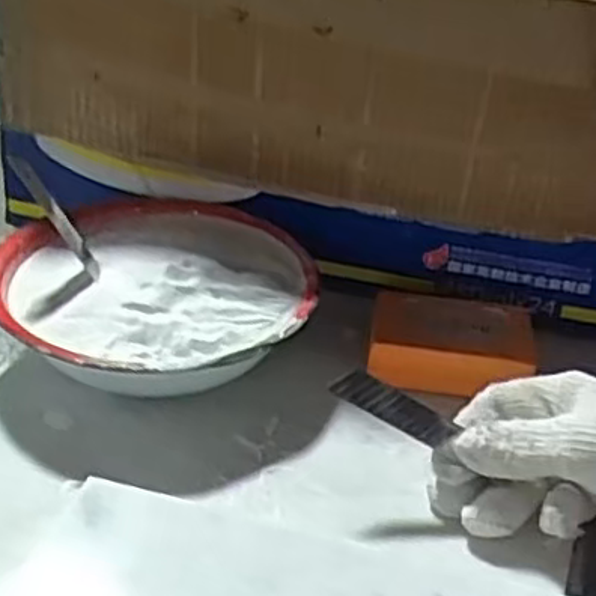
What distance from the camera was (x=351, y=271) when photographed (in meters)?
0.569

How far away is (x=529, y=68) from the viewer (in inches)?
18.45

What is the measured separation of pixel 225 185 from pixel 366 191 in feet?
0.284

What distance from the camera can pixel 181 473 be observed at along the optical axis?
443mm

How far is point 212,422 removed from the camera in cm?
47.1

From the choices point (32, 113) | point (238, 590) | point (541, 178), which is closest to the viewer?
point (238, 590)

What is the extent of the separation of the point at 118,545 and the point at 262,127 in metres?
0.258

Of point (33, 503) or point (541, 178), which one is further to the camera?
point (541, 178)

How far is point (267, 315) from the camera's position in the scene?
474mm

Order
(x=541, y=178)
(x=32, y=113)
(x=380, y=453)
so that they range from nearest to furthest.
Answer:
(x=380, y=453)
(x=541, y=178)
(x=32, y=113)

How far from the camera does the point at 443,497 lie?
16.61 inches

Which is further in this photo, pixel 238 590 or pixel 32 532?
pixel 32 532

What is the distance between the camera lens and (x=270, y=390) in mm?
492

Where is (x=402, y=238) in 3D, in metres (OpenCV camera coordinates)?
(0.064, -0.036, 0.544)

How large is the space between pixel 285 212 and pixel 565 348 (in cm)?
19.3

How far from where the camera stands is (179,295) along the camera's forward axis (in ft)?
1.572

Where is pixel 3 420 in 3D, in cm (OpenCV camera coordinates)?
(-14.1, 6.0, 45.5)

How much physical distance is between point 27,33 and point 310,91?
16.6cm

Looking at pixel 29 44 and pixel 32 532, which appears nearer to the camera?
pixel 32 532

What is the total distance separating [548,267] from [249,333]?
19.4 cm

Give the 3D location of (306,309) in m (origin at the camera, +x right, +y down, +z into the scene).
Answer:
(0.005, 0.006, 0.475)

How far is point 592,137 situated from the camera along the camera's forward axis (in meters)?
0.486

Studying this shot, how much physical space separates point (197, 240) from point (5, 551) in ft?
0.669
